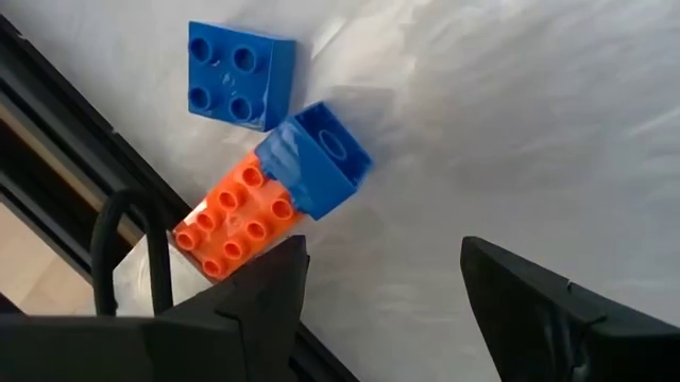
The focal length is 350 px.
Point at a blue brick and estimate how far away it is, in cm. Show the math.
Position in the image: (241, 63)
Edge pixels: (189, 68), (290, 88)
Size in the image = √((290 - 189)² + (88 - 68)²) = 103 px
Physical size ≈ 3.6 cm
Distance = focal length × physical size / size in the image = 350 × 3.6 / 103 = 12.2 cm
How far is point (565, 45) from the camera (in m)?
0.105
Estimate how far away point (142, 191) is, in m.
0.156
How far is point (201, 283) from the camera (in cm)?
15.4
